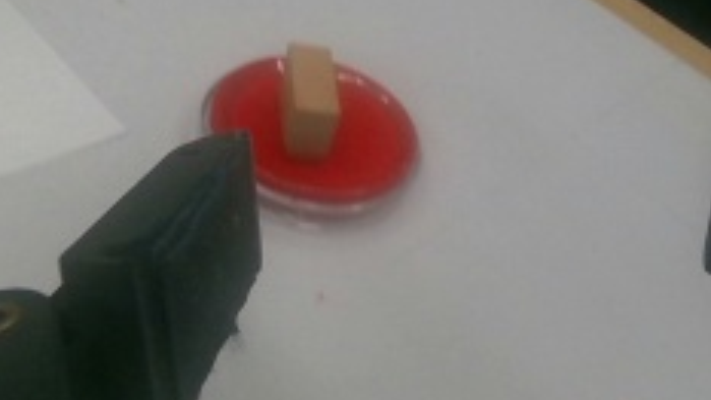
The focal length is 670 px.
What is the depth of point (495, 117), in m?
0.308
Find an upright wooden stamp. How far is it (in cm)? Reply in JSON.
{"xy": [309, 102], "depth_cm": 21.2}
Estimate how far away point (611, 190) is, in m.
0.297
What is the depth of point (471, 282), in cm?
22.9
